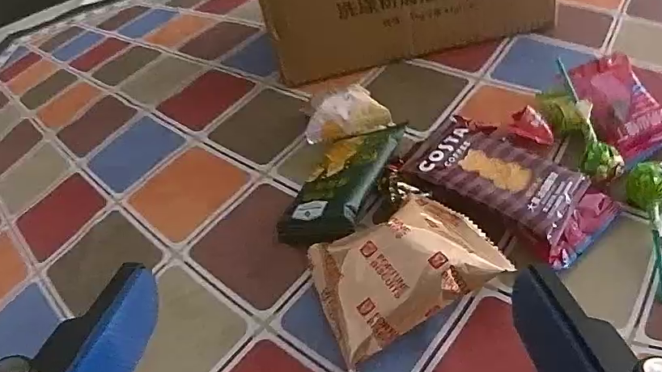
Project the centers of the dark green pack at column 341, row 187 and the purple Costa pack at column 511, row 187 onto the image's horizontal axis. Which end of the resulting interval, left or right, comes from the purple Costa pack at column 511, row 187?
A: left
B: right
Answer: B
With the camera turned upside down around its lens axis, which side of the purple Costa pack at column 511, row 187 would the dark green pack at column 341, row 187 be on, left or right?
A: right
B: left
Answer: A
